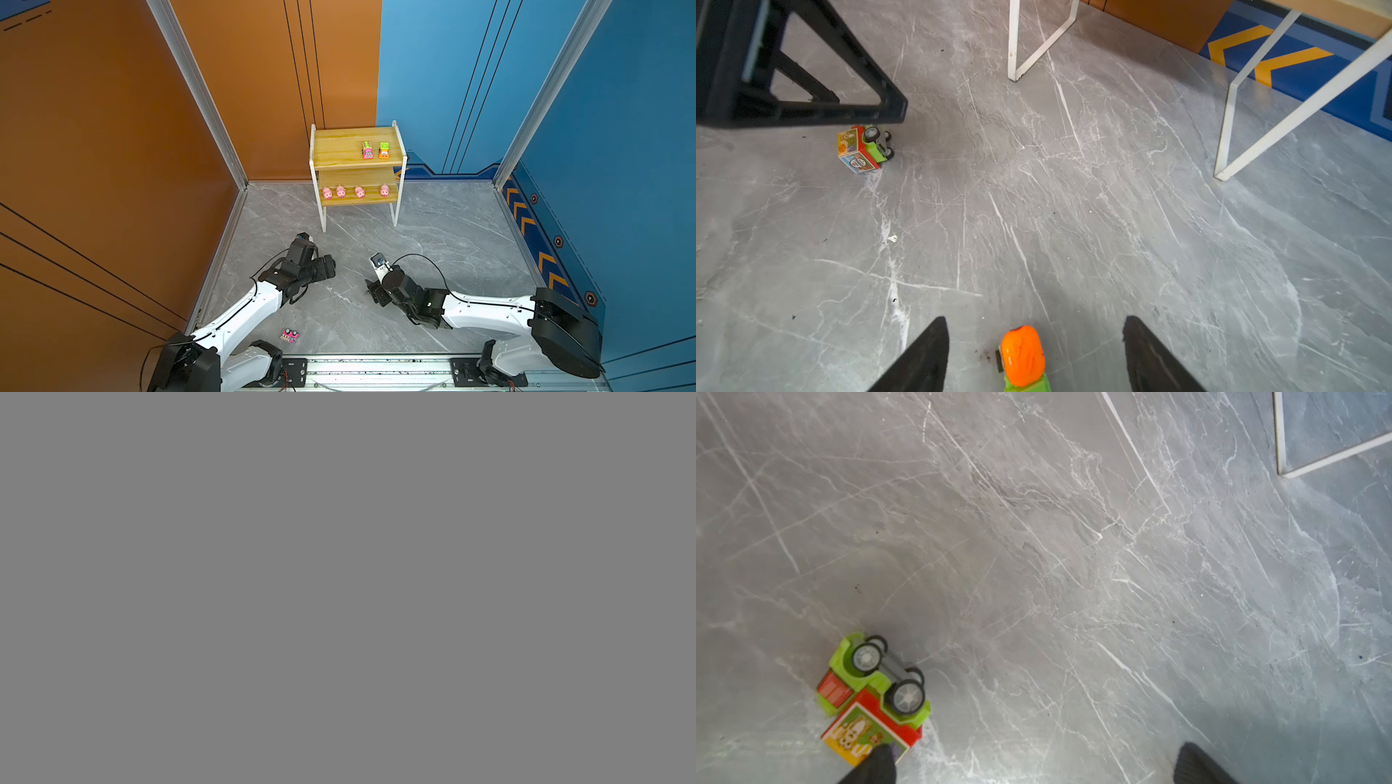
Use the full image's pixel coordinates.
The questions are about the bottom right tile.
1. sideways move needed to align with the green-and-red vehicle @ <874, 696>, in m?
To be in line with the green-and-red vehicle @ <874, 696>, the fingertips should slide 0.065 metres to the left.
